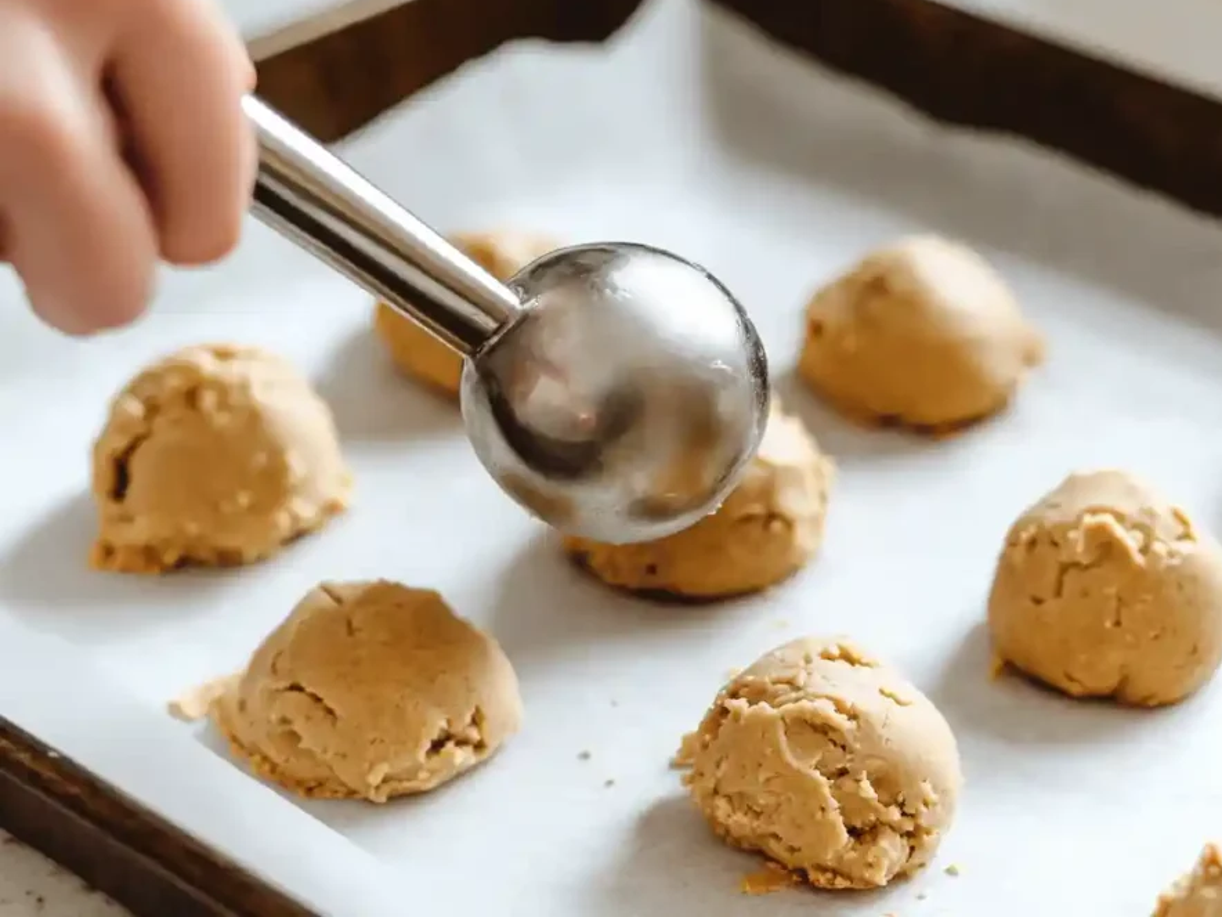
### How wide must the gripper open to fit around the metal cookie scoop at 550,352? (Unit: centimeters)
4.1

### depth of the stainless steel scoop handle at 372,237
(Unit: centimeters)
37.3

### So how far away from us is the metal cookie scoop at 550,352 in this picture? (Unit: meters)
0.402

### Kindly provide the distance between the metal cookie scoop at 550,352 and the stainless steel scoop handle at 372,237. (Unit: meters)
0.041

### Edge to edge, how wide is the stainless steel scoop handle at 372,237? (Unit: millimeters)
12

